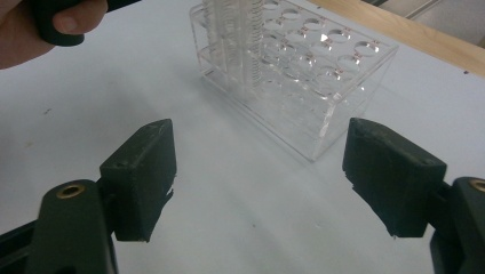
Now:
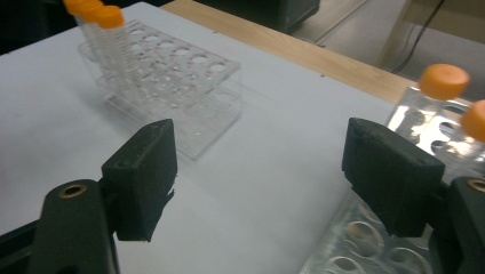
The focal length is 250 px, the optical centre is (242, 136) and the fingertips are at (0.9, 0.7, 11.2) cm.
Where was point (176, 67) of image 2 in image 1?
[310, 47]
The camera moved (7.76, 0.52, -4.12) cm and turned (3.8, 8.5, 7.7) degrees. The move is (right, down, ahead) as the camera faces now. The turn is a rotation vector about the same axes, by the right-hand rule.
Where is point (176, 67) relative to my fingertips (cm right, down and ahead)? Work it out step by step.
Same point in image 1: (310, 47)
Lens distortion: small
Without the rotation = (310, 47) rotated by (-3.8, -8.5, -7.7) degrees = (260, 62)
Shift in x = 260 - 176 = 84 px
Pixels from centre = 260 - 242 = 18 px
Depth = (focal length * move right - pixels from centre * move ahead) / shift = (250 * 7.76 - 18 * (-4.12)) / 84 = (1940 - (-74.16)) / 84 = 2014.16 / 84 = 24.0 cm
Right of the camera = (x - centre x) * depth / focal length = (176 - 242) * 24.0 / 250 = -6.3 cm
Down from the camera = (y - centre y) * depth / focal length = (67 - 136) * 24.0 / 250 = -6.6 cm
Offset = (right, down, depth) - fingertips = (-6.3, -6.6, 24.0) - (0.9, 0.7, 11.2) = (-7.2, -7.3, 12.8) cm
Between the fingers? no
